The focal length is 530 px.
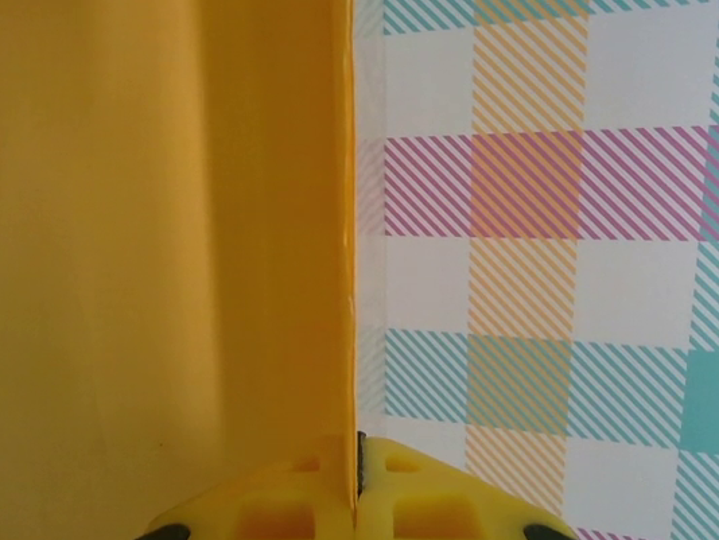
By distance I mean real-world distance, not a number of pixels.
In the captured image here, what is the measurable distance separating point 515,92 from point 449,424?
0.303 m

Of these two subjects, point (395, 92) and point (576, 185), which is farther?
point (395, 92)

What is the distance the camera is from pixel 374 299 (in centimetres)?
46.5

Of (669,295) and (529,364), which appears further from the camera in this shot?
(529,364)

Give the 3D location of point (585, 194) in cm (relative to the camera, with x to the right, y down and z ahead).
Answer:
(18.4, -6.2, 43.4)

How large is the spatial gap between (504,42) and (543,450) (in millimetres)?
355

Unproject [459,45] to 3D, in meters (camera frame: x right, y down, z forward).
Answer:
(0.084, -0.188, 0.442)

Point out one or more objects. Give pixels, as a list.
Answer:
- box (124,213)

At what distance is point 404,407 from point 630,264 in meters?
0.237

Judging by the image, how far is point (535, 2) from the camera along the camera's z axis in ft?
1.382

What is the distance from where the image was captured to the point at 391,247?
48.8 centimetres

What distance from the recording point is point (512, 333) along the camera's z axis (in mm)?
470

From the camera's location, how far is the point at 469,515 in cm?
6.9

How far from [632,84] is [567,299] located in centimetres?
17.7

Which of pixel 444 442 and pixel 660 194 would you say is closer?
pixel 660 194

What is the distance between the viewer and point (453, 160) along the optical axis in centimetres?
46.0

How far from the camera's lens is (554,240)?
447 millimetres

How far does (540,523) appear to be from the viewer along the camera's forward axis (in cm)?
6.3
